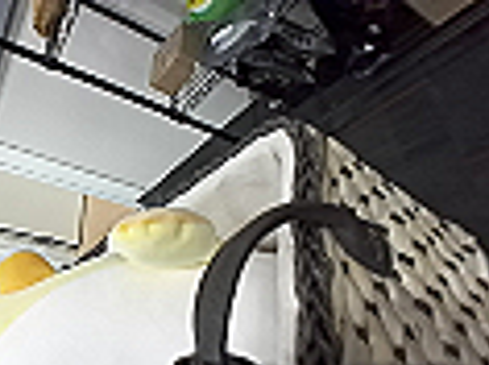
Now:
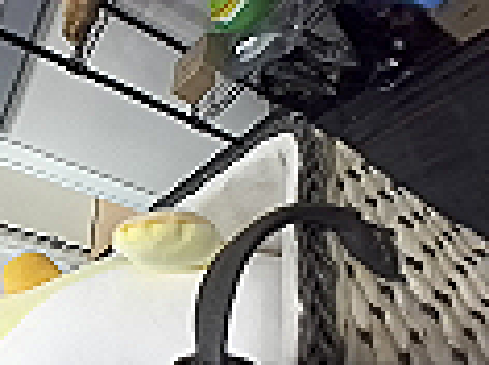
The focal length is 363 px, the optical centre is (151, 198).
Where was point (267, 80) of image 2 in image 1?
[245, 68]
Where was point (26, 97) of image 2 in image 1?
[3, 96]
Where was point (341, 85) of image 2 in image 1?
[319, 72]
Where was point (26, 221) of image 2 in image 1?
[13, 220]
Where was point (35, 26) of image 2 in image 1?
[6, 22]
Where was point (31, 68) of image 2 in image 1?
[5, 65]
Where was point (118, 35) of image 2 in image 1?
[92, 27]
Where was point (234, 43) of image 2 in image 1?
[209, 34]
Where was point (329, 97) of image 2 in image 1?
[308, 85]
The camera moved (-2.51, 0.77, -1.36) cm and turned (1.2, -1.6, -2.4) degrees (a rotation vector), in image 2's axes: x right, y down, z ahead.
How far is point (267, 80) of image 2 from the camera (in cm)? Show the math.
In image 1: (245, 68)
Lens distortion: small
Without the rotation = (245, 68) rotated by (-1.2, 1.6, 2.4) degrees = (260, 80)
Disparity in x = 260 - 267 = -7 px, too small to triangulate
Depth ≈ 114.4 cm
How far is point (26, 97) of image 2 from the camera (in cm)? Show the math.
In image 1: (3, 96)
Lens distortion: small
Without the rotation = (3, 96) rotated by (-1.2, 1.6, 2.4) degrees = (20, 99)
Disparity in x = 20 - 26 = -6 px, too small to triangulate
Depth ≈ 162.0 cm
